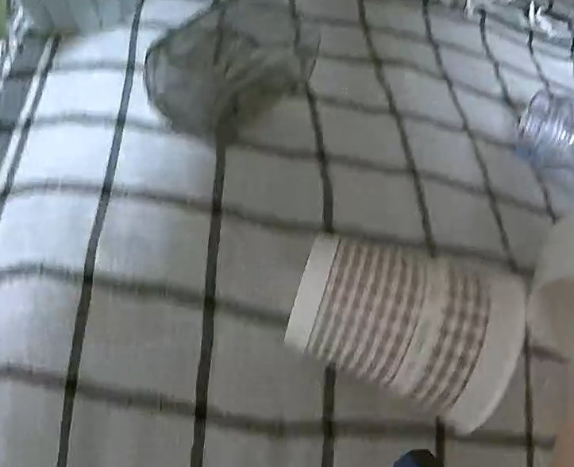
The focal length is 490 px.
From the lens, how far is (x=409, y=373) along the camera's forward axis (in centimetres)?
18.5

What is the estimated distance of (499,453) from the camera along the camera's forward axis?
22.0 centimetres

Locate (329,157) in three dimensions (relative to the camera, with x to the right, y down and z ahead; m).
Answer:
(0.026, -0.046, 0.294)

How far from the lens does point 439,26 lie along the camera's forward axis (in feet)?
1.336

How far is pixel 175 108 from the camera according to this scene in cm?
26.8

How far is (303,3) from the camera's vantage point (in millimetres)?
385

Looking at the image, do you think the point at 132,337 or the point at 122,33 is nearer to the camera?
the point at 132,337

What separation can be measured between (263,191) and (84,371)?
136 mm

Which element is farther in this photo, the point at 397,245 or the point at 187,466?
the point at 397,245

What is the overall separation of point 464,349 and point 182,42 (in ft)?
0.678

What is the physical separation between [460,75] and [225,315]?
11.25 inches

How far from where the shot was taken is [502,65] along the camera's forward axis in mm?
402

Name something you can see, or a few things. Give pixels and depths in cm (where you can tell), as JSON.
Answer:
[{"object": "houndstooth paper cup", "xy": [402, 323], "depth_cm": 18.4}, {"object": "dark glass", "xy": [228, 61]}, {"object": "checked cloth", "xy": [164, 331], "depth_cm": 21.9}]

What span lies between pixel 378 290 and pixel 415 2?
346 mm

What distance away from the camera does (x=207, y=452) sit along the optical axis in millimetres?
194

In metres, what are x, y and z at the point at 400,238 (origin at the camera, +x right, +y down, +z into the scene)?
(0.065, 0.002, 0.273)

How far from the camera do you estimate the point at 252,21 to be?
0.279 m

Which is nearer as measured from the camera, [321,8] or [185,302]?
[185,302]
